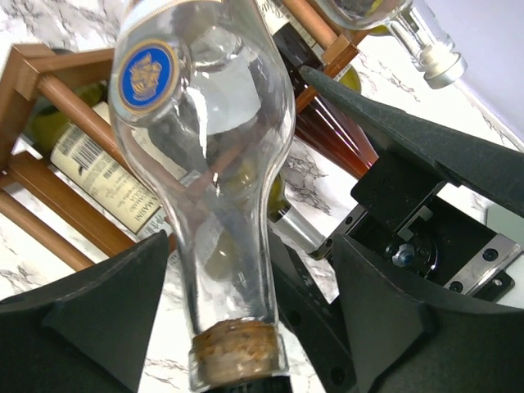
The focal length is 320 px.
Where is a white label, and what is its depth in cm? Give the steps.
Location: (77, 155)
Opposite edges: (59, 140), (149, 219)
Span in pixels = √((149 - 59)² + (219 - 140)²) = 120 px
Physical span ≈ 8.0 cm
Distance from the camera = focal length × physical span / span in pixels = 320 × 8.0 / 120 = 21.3 cm
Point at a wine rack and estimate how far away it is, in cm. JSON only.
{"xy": [35, 73], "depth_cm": 16.1}
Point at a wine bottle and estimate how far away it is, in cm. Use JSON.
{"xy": [324, 127], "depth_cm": 30.1}
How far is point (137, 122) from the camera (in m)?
0.122
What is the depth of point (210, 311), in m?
0.102
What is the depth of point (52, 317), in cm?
6.9
